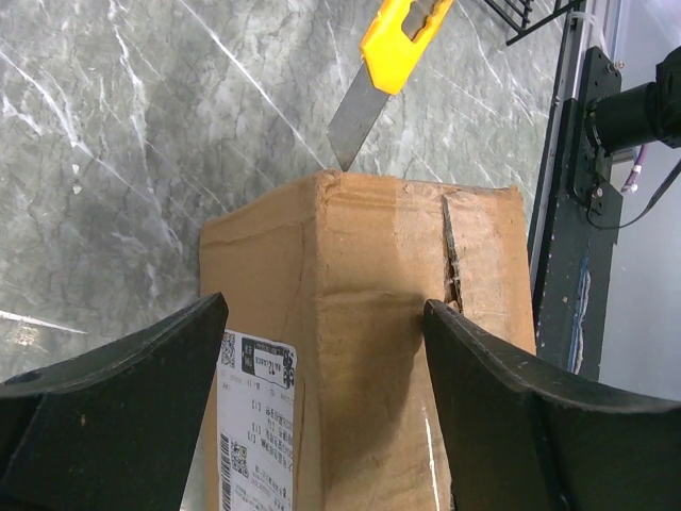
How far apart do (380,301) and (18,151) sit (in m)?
0.20

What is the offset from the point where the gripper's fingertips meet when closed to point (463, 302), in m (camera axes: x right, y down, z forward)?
(0.053, -0.001, 0.010)

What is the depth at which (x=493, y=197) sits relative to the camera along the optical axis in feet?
0.57

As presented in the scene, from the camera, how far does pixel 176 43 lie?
0.25m

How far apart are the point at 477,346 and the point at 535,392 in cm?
2.9

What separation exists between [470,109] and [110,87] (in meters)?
0.30

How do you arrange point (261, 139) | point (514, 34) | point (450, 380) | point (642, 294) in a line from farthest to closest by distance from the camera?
point (642, 294)
point (514, 34)
point (261, 139)
point (450, 380)

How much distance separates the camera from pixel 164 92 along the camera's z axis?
242mm

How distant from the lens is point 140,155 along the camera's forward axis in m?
0.23

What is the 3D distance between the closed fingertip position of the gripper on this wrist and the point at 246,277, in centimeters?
4.8

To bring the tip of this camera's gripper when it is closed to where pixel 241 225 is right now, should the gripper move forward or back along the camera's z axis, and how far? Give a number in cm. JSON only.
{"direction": "forward", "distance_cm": 4.0}

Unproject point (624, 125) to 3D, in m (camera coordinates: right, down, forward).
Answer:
(0.307, -0.143, 0.444)

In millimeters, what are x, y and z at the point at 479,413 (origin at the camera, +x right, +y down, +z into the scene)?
(31, 34, 90)

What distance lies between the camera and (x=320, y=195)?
0.13 m

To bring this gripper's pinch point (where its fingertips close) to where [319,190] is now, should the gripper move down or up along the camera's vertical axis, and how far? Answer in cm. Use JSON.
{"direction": "up", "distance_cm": 3.9}

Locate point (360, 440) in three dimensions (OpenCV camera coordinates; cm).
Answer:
(0.7, 5.9, 13.3)

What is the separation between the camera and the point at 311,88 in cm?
29.5

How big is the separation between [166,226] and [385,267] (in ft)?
0.49

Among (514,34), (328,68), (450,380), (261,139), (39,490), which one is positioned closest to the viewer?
(39,490)

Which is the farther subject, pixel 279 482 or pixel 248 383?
pixel 248 383

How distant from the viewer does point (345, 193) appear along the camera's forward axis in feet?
0.45

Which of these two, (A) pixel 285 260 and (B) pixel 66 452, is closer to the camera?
(B) pixel 66 452

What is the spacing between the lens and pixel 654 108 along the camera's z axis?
418mm

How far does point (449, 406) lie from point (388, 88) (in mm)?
101

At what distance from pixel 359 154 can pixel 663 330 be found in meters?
0.52

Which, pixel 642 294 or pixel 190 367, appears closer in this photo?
pixel 190 367

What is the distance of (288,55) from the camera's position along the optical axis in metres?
0.29
